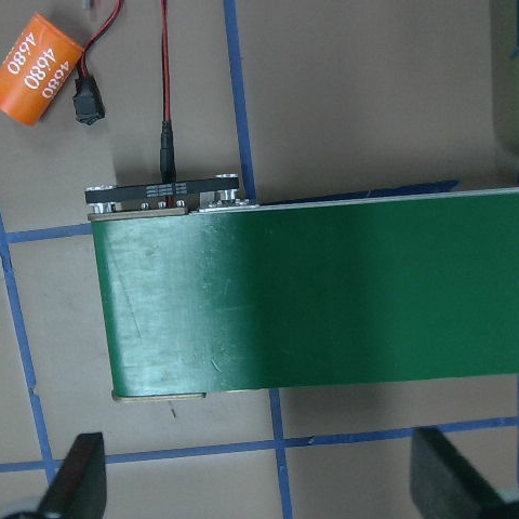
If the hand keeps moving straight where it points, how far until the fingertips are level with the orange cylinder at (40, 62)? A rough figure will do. 0.26 meters
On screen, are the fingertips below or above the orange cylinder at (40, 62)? Below
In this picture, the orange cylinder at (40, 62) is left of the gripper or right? Left
